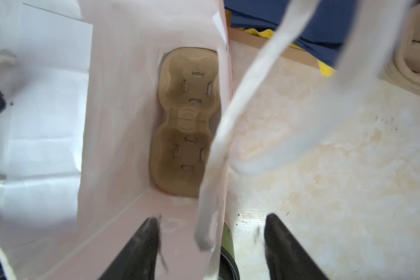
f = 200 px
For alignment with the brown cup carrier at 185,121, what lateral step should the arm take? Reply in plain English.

It comes to 3.8 centimeters left.

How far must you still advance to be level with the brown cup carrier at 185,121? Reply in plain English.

21.9 centimeters more.

